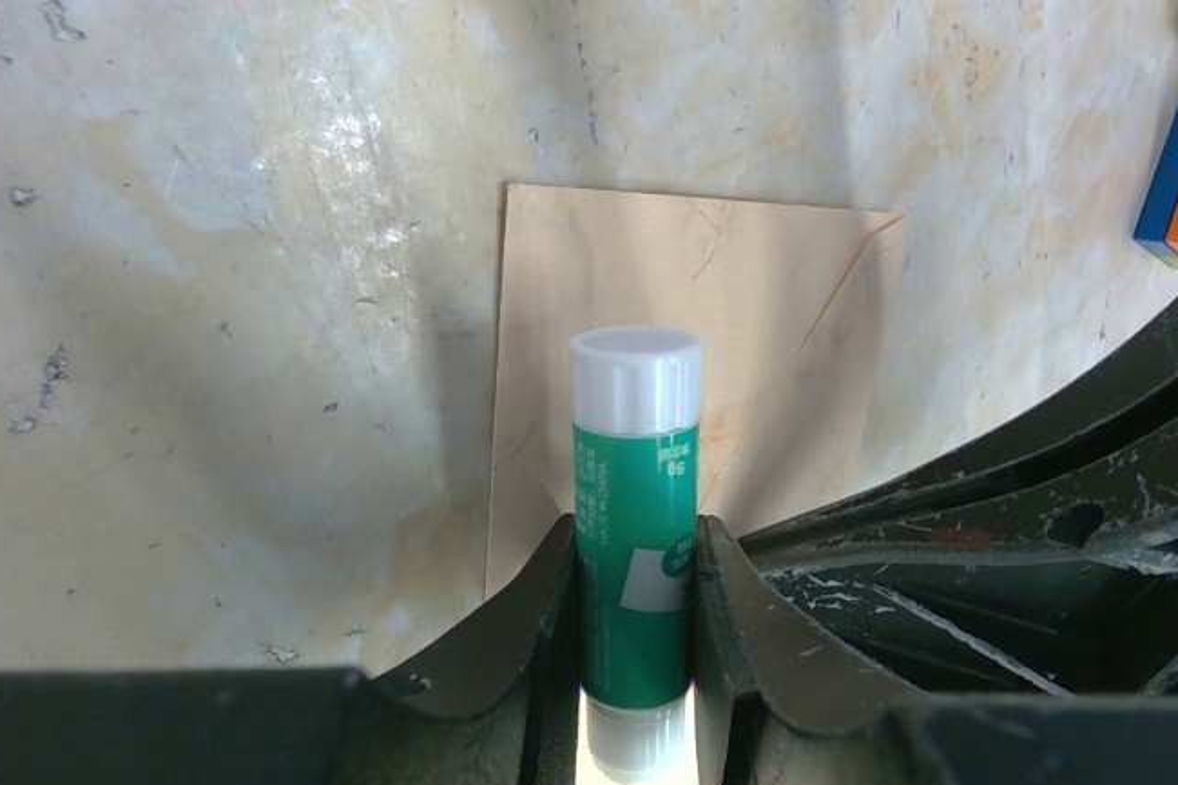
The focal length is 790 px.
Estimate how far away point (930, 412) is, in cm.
23.6
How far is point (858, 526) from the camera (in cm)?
16.2
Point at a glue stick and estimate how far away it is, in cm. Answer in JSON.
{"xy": [635, 361], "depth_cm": 10.8}
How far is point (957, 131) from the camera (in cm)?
20.0
